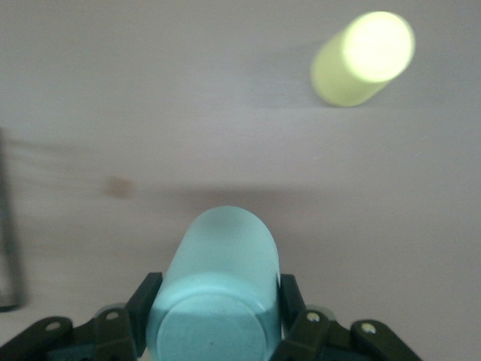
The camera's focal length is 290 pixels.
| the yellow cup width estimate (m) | 0.060 |
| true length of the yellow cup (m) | 0.104 |
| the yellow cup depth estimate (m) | 0.238 |
